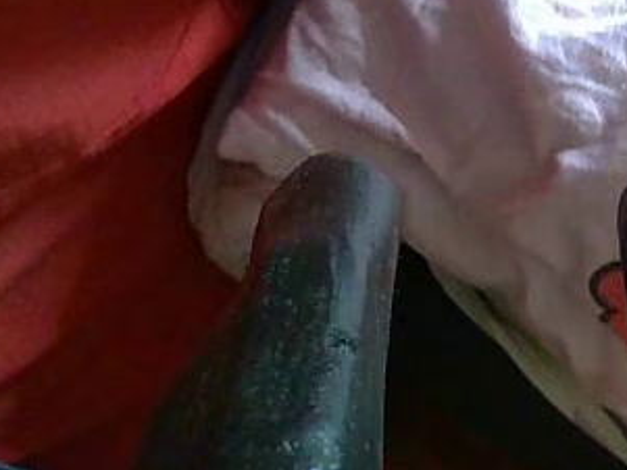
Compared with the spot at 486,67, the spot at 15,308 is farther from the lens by 8cm.
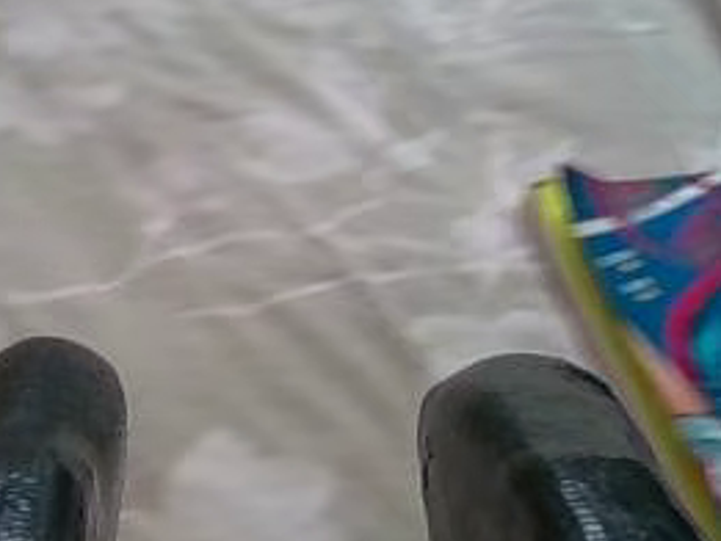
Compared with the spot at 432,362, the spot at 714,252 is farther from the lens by 5cm.
